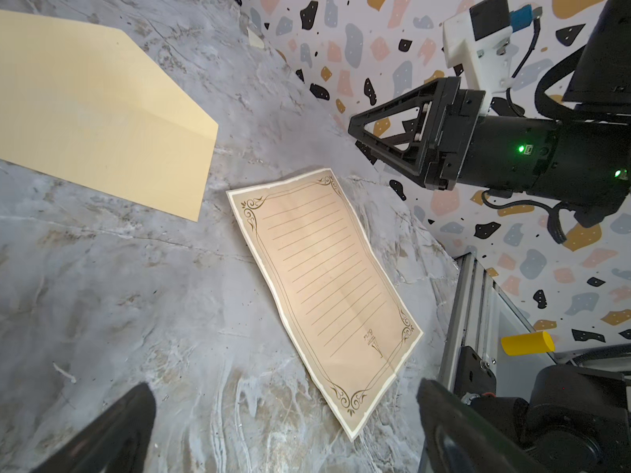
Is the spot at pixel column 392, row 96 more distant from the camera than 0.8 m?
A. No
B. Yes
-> A
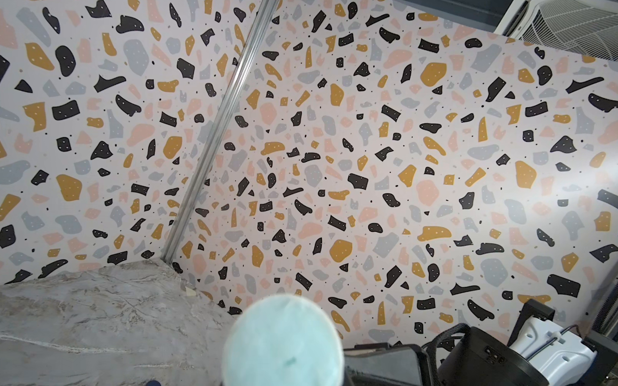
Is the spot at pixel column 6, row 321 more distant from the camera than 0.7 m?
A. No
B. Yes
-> A
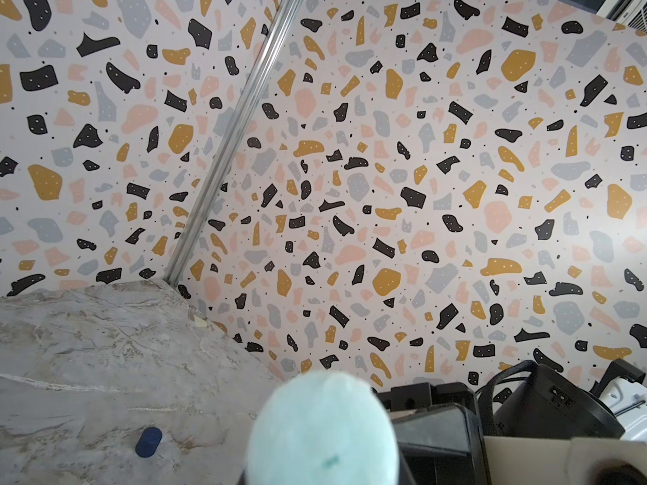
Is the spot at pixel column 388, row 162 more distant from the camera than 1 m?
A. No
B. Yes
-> A
